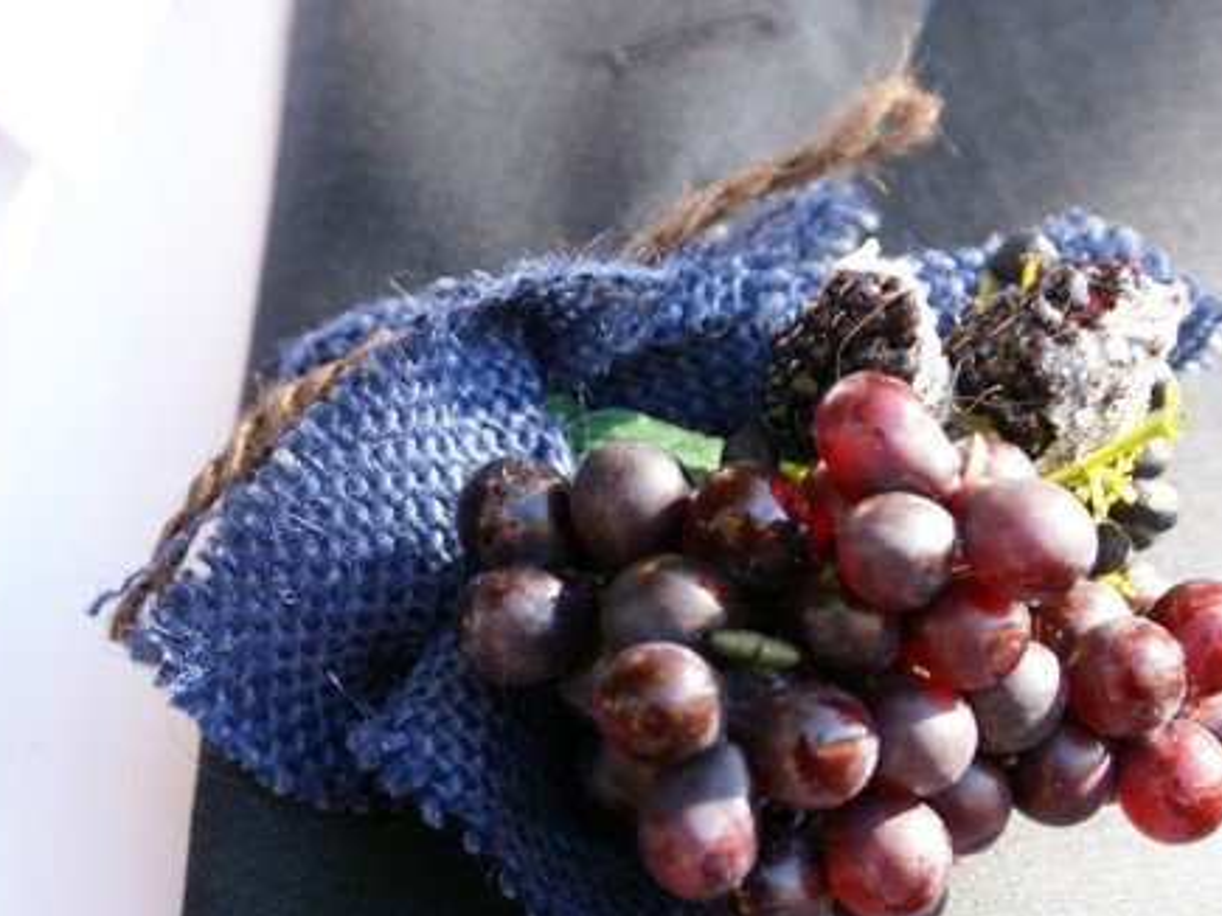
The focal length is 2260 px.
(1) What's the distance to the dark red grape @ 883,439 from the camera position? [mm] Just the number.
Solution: 213
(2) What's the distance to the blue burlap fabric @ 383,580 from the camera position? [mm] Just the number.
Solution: 238
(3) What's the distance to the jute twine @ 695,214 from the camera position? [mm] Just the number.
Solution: 265
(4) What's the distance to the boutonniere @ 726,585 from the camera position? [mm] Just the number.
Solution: 215
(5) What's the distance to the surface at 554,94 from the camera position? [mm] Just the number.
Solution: 325
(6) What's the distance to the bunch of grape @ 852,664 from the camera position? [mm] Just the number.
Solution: 214
